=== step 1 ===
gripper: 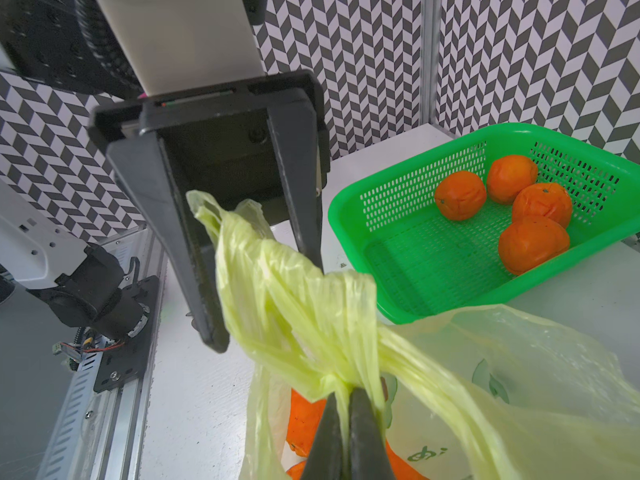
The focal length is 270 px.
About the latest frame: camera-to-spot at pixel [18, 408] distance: 16.2 inches
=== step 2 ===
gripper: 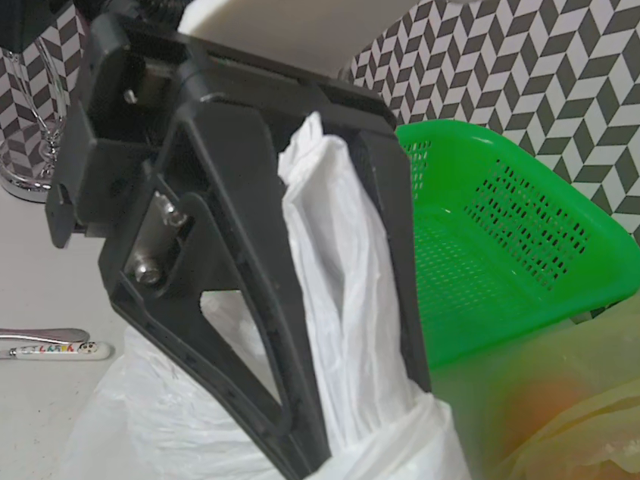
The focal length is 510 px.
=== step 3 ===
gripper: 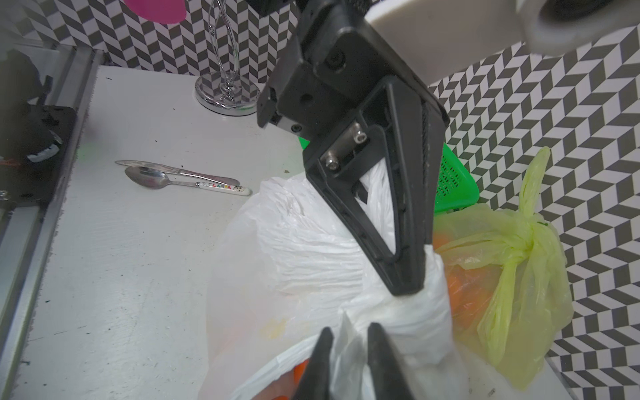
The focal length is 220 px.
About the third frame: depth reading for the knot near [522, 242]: 11.8 inches
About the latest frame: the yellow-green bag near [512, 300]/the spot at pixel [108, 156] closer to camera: the yellow-green bag near [512, 300]
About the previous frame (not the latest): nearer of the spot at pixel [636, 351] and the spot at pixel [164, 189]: the spot at pixel [164, 189]
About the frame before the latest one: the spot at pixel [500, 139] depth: 24.5 inches
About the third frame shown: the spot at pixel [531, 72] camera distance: 16.1 inches
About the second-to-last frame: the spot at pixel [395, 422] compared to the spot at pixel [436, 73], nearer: the spot at pixel [395, 422]
